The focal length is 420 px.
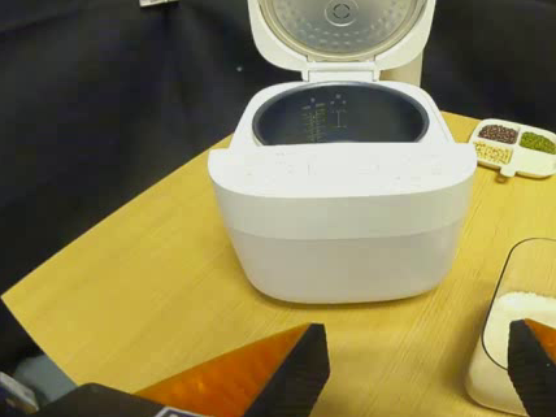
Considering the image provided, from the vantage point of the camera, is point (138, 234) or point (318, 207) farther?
point (138, 234)

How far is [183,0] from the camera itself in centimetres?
93.3

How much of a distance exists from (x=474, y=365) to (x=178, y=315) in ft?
1.011

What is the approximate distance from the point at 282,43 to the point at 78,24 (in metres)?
0.589

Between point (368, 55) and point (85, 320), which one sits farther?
point (368, 55)

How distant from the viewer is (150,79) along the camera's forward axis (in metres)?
1.011

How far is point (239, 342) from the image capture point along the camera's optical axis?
0.413 meters

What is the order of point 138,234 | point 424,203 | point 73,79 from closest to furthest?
1. point 424,203
2. point 138,234
3. point 73,79

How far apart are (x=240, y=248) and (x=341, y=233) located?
101 millimetres

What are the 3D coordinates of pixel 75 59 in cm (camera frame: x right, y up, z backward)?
(-49.4, 34.5, -82.6)

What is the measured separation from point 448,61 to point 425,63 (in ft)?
0.168

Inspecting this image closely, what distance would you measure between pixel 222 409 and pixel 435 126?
40.2 centimetres

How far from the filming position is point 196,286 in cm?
48.0

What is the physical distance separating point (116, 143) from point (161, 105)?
0.172 m

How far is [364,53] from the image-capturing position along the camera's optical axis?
0.506 m

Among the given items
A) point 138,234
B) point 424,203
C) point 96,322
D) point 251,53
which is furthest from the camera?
point 251,53

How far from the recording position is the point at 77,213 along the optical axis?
99.7 centimetres

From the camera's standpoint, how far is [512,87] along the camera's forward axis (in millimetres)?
686

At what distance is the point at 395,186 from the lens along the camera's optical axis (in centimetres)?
30.0

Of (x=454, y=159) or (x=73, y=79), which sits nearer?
(x=454, y=159)

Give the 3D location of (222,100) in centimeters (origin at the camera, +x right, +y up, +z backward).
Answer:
(-16.0, 31.9, -108.9)

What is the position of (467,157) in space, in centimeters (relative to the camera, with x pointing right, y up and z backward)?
(15.1, 4.5, -30.6)

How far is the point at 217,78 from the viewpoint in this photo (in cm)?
105.3
